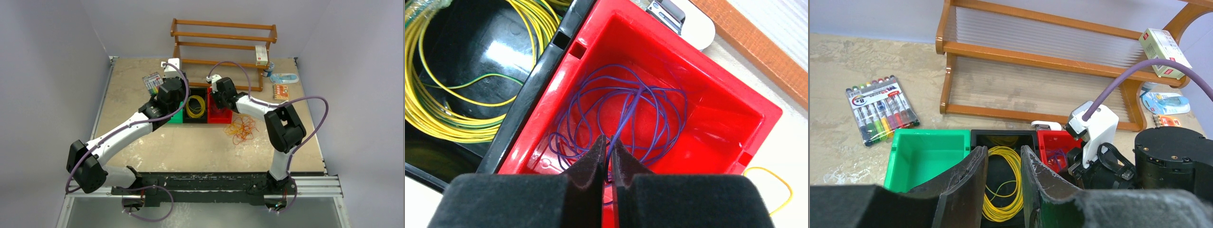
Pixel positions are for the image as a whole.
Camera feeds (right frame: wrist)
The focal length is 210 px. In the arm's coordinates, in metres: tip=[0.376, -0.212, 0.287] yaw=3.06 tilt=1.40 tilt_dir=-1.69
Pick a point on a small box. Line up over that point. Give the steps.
Small box: pixel (1164, 44)
Spot straight below the gripper: (980, 206)
Gap right in the image ≈ 0.334 m
Gap up in the image ≈ 0.286 m
Image right, in the arm's axes = (cos(yaw), sin(yaw)) = (cos(3.06), sin(3.06)) = (-0.997, 0.082)
Image up, in the arm's axes = (-sin(yaw), cos(yaw)) = (-0.082, -0.997)
Move = gap right × image right + gap up × image up = 0.334 × (-0.997, 0.082) + 0.286 × (-0.082, -0.997) = (-0.356, -0.258) m
New position = tip + move = (0.376, -0.212) + (-0.356, -0.258) = (0.020, -0.470) m
Length of the move = √((-0.356)² + (-0.258)²) = 0.440 m
Already lined up (within 0.02 m)? 0.440 ≥ 0.02, so no
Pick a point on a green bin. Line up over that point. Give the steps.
Green bin: pixel (926, 154)
Spot straight below the gripper: (980, 206)
Gap right in the image ≈ -0.112 m
Gap up in the image ≈ 0.090 m
Image right, in the arm's axes = (cos(yaw), sin(yaw)) = (cos(3.06), sin(3.06)) = (-0.997, 0.082)
Image up, in the arm's axes = (-sin(yaw), cos(yaw)) = (-0.082, -0.997)
Move = gap right × image right + gap up × image up = -0.112 × (-0.997, 0.082) + 0.090 × (-0.082, -0.997) = (0.104, -0.099) m
New position = tip + move = (0.376, -0.212) + (0.104, -0.099) = (0.480, -0.311) m
Length of the move = √(0.104² + (-0.099)²) = 0.144 m
Already lined up (within 0.02 m)? 0.144 ≥ 0.02, so no
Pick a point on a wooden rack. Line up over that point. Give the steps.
Wooden rack: pixel (1038, 61)
Spot straight below the gripper: (980, 206)
Gap right in the image ≈ 0.073 m
Gap up in the image ≈ 0.220 m
Image right, in the arm's axes = (cos(yaw), sin(yaw)) = (cos(3.06), sin(3.06)) = (-0.997, 0.082)
Image up, in the arm's axes = (-sin(yaw), cos(yaw)) = (-0.082, -0.997)
Move = gap right × image right + gap up × image up = 0.073 × (-0.997, 0.082) + 0.220 × (-0.082, -0.997) = (-0.091, -0.213) m
New position = tip + move = (0.376, -0.212) + (-0.091, -0.213) = (0.285, -0.425) m
Length of the move = √((-0.091)² + (-0.213)²) = 0.232 m
Already lined up (within 0.02 m)? 0.232 ≥ 0.02, so no
